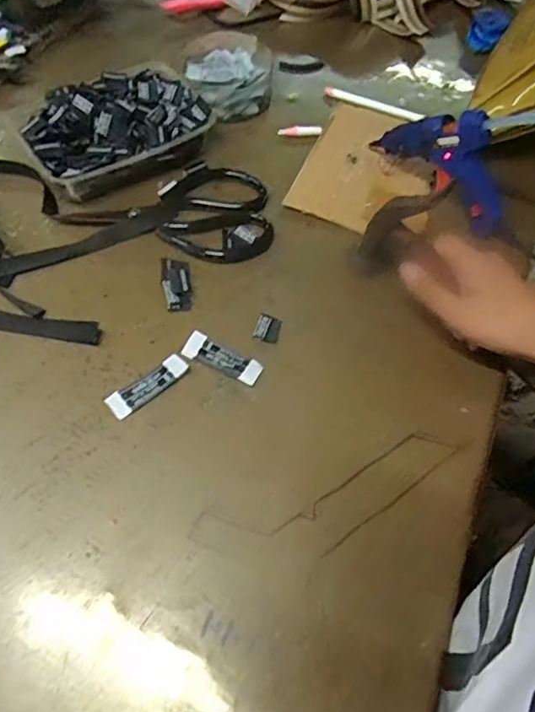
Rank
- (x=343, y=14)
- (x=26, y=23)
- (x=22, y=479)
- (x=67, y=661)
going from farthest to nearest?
(x=343, y=14) → (x=26, y=23) → (x=22, y=479) → (x=67, y=661)

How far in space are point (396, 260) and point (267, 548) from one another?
240 millimetres

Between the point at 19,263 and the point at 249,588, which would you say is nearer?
the point at 249,588

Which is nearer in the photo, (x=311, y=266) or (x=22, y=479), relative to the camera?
(x=22, y=479)

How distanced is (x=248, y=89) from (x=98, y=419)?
0.371 m

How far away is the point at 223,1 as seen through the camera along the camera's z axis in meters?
0.678

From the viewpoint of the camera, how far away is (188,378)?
1.366 feet

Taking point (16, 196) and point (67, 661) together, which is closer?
point (67, 661)

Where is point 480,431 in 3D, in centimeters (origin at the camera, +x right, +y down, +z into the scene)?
(15.3, 5.4, 40.7)

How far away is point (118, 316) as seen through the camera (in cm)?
44.2

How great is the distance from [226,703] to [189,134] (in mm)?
449

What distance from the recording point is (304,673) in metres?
0.331

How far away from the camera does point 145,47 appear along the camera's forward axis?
0.644 m

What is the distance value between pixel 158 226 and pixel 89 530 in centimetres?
25.9

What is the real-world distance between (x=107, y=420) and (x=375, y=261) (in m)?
0.246

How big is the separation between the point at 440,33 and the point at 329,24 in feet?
0.441

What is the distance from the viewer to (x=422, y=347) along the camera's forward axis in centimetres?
45.2

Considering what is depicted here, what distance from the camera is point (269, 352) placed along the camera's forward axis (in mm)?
438

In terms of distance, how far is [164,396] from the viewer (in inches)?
16.07

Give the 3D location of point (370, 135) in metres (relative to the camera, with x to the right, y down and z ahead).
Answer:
(0.104, -0.223, 0.556)

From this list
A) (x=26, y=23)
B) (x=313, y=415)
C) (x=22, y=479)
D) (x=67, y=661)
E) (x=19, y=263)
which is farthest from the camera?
(x=26, y=23)

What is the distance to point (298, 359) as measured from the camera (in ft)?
1.444

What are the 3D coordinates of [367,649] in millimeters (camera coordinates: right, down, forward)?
(60, 177, 344)
